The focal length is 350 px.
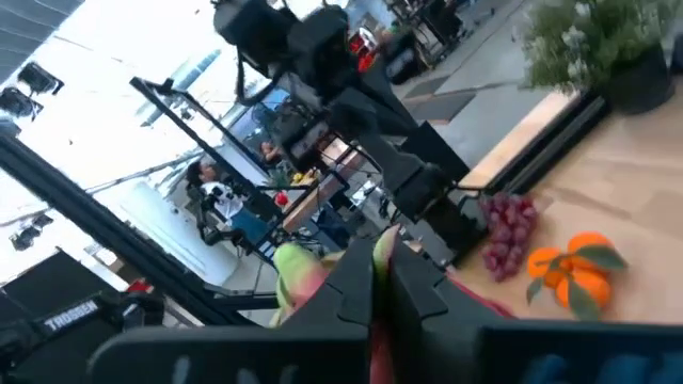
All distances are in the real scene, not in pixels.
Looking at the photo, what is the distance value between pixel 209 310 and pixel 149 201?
4.065m

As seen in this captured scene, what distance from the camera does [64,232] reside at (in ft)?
12.163

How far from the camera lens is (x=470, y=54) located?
459.4 centimetres

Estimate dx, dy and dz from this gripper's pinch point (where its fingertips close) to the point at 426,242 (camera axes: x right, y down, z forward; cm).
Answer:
(14.5, 7.0, 50.7)

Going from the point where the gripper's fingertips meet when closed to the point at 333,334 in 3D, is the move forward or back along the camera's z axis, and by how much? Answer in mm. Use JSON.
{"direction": "back", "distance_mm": 75}

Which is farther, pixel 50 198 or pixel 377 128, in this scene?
pixel 50 198

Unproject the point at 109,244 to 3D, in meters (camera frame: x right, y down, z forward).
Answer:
(-0.317, 0.072, 0.474)

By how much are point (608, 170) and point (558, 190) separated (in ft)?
0.212

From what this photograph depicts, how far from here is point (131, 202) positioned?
3917 mm

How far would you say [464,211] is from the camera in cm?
57.1

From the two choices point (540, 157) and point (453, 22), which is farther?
point (453, 22)

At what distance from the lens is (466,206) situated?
0.570m

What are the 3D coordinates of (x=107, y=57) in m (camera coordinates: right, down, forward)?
(-1.996, -1.169, 2.948)

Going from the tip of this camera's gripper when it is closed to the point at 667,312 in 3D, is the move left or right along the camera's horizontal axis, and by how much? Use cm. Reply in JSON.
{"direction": "right", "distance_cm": 26.7}

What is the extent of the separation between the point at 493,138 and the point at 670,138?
239.2 cm

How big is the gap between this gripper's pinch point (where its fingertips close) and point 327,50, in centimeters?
26.6

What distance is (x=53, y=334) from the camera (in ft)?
1.741

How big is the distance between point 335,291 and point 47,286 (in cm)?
267.4

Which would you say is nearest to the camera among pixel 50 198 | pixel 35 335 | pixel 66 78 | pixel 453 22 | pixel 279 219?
pixel 50 198

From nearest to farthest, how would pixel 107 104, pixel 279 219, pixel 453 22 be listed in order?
pixel 279 219, pixel 107 104, pixel 453 22

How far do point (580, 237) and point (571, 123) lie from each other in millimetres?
281

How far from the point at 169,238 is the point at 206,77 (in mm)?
1907

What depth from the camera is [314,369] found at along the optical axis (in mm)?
36

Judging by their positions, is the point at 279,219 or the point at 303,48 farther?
the point at 279,219

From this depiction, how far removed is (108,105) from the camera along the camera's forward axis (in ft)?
12.310

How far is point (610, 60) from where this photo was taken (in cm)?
42.4

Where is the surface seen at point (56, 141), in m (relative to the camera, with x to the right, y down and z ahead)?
(-2.798, -0.509, 3.383)
